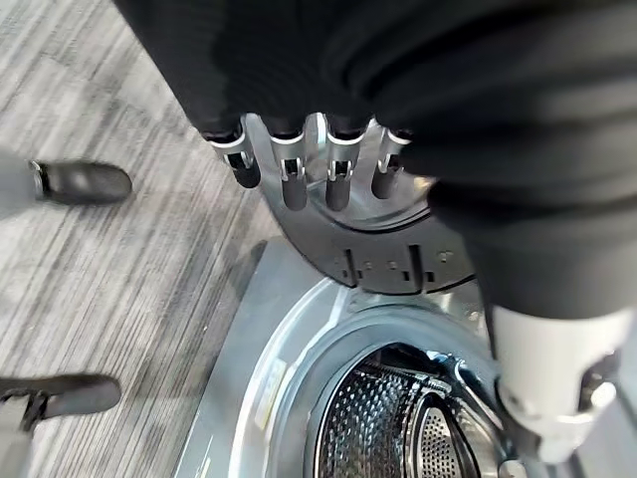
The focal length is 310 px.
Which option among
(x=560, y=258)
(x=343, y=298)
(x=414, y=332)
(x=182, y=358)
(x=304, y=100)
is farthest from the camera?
(x=182, y=358)

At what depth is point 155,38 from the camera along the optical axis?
6.4 centimetres

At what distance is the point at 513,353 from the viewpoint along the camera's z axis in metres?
0.072

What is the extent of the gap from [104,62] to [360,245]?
52.7 cm

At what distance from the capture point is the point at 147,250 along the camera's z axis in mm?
550

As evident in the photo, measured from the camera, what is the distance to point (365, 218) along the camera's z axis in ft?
1.055

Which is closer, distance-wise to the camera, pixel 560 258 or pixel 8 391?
pixel 560 258

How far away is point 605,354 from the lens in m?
0.063

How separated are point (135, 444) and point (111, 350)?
0.588ft

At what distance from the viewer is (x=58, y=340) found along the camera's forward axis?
48.7 centimetres

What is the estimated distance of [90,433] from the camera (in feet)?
1.687

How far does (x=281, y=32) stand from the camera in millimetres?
60

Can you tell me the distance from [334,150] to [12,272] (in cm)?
56.0

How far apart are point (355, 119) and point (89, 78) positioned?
597 millimetres

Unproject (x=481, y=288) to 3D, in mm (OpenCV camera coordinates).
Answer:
(37, 7, 74)

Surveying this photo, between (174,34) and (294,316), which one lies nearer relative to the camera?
(174,34)

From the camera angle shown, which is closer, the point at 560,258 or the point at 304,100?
the point at 560,258

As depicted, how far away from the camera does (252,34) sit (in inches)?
2.43

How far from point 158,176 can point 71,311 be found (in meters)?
0.259

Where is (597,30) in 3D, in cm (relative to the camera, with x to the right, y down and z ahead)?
(3.3, -2.7, 3.7)

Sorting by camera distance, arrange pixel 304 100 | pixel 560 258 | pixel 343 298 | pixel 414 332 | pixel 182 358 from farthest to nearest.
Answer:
pixel 182 358
pixel 343 298
pixel 414 332
pixel 304 100
pixel 560 258

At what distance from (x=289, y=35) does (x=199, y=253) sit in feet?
1.928

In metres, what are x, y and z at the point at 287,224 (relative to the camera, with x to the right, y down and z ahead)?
(-0.053, -0.046, 0.429)
